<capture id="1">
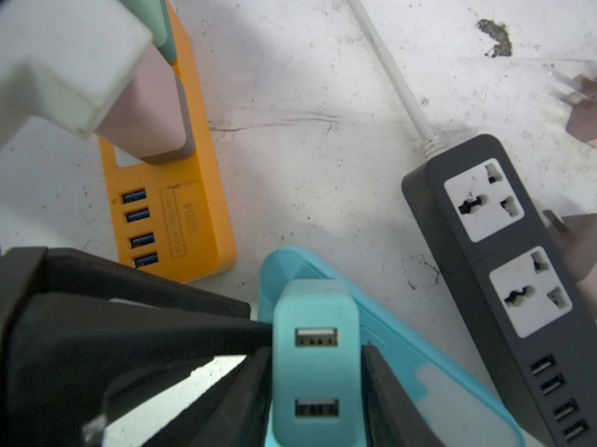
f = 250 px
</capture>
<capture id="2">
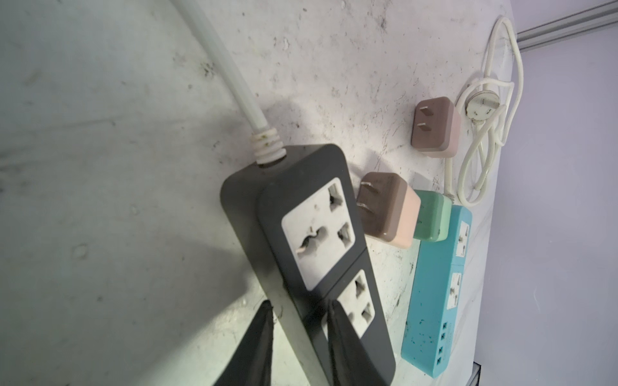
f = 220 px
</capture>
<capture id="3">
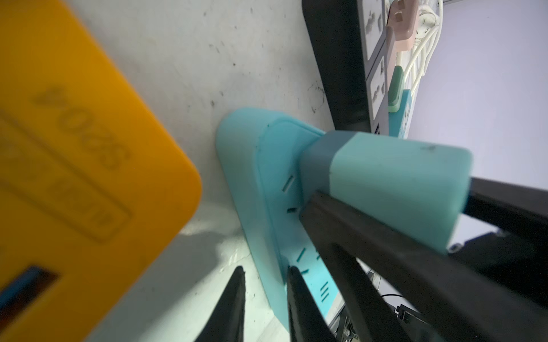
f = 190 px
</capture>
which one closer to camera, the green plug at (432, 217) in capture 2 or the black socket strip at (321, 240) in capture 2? the black socket strip
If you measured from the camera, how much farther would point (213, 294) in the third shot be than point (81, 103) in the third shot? around 2.8 inches
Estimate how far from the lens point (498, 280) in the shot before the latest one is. around 20.2 inches
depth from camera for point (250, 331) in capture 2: around 2.9 inches
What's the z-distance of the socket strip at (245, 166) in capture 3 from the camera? around 2.8 inches
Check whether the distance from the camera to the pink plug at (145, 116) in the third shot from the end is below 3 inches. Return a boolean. false
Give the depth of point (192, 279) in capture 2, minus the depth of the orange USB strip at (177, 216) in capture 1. -1.7 inches
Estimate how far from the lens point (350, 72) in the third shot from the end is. around 6.7 inches
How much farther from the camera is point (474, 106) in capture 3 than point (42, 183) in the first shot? 14.4 inches
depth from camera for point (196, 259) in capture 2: around 3.5 inches
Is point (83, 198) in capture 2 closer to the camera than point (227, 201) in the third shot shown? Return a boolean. true
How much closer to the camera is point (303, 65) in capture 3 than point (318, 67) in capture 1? 1.8 inches
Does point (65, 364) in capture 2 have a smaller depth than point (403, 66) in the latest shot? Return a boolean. true
